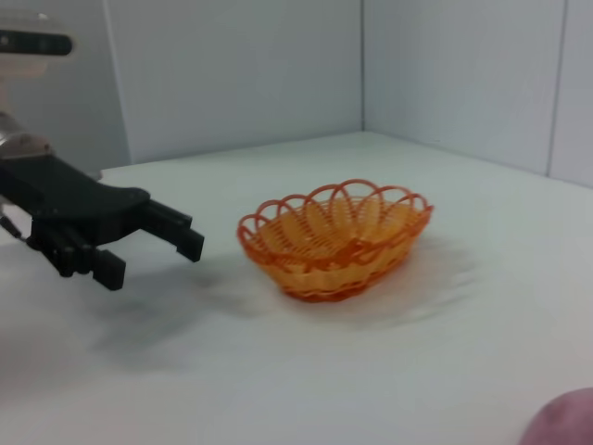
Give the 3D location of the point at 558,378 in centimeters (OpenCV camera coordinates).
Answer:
(13.7, 8.3, 30.4)

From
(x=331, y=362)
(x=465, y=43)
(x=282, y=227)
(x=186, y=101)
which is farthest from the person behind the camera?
(x=186, y=101)

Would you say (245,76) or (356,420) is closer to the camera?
(356,420)

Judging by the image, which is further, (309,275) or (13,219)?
(13,219)

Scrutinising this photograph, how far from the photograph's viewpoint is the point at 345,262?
376 millimetres

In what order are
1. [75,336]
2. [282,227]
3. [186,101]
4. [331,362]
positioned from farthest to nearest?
[186,101], [282,227], [75,336], [331,362]

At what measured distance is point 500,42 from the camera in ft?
2.298

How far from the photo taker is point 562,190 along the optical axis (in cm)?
61.2

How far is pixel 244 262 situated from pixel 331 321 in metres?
0.126

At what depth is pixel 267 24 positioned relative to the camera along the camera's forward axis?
0.891 metres

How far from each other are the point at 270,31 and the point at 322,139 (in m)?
0.192

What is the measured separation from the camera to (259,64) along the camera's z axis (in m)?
0.903

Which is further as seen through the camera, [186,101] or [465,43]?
[186,101]

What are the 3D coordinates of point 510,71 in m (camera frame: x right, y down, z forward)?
(0.254, -0.187, 0.695)

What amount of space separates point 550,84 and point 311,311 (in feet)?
1.435

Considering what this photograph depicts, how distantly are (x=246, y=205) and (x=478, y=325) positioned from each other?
329 millimetres

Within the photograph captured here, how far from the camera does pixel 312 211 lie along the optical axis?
1.563 ft

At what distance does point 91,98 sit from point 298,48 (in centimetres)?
41.7

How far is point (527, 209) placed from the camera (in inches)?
22.01

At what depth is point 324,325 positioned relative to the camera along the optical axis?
0.369 metres

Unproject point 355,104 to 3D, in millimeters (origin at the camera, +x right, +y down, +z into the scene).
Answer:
(93, -212, 996)

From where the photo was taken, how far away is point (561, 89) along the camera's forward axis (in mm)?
635

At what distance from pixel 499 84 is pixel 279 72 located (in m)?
0.361
